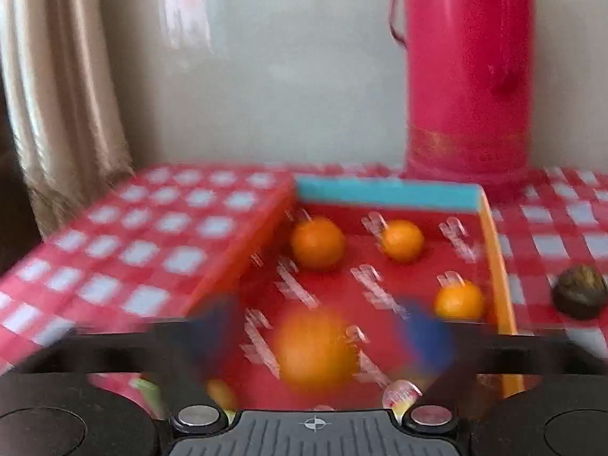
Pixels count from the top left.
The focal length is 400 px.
Operator: In pixel coordinates, is x of the small orange at <402, 240> minus x of the dark brown fruit at <579, 295> negative or positive?
Robot: negative
Operator: Working rightmost-first in the camera view, which should be grasped before the other, the small orange at <402, 240> or the dark brown fruit at <579, 295>?
Robot: the dark brown fruit
